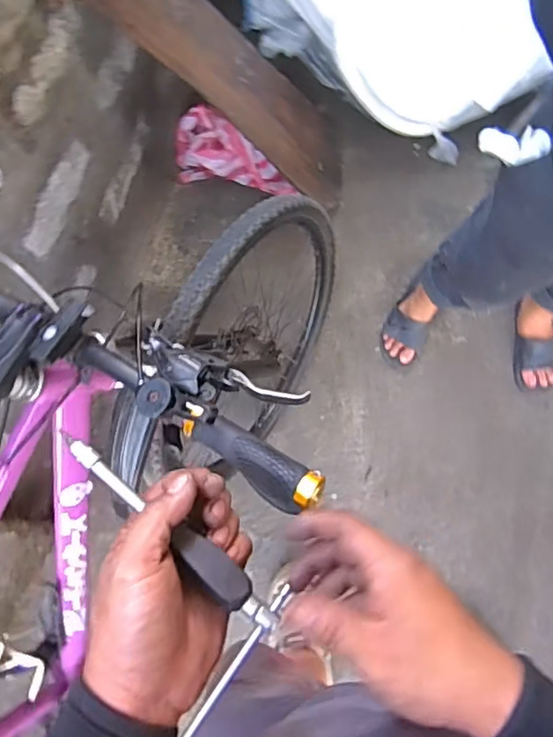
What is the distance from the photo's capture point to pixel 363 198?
5.010 ft

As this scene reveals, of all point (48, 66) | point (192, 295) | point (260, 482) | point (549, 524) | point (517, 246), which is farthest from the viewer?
point (549, 524)

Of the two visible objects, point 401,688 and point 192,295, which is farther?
point 192,295

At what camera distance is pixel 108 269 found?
1.450m

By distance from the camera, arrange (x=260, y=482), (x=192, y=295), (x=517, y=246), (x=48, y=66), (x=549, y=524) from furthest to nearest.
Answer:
(x=549, y=524), (x=48, y=66), (x=192, y=295), (x=517, y=246), (x=260, y=482)

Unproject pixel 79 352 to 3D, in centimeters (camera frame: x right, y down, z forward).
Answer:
(-19.6, -2.2, 61.5)

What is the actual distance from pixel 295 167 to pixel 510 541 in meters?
1.013

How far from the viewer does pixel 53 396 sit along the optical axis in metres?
0.719

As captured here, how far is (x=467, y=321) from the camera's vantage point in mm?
1455

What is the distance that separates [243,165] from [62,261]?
1.923 feet

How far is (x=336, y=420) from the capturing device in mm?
1464

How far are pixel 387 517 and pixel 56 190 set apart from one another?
1.027 meters

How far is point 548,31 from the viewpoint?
1.781 ft

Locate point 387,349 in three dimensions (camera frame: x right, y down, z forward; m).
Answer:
(0.286, -0.056, 1.465)

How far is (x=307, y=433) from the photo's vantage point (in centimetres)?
147.1

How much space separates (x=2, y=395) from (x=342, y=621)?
1.442 ft

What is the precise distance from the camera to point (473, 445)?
1401 mm

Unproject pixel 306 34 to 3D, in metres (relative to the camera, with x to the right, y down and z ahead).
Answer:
(0.088, -1.006, 1.590)

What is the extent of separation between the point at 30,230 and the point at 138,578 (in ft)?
3.189

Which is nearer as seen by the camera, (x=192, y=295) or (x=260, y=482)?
(x=260, y=482)

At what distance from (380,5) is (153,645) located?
1.548 m

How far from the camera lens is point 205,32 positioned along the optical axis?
119.7 cm
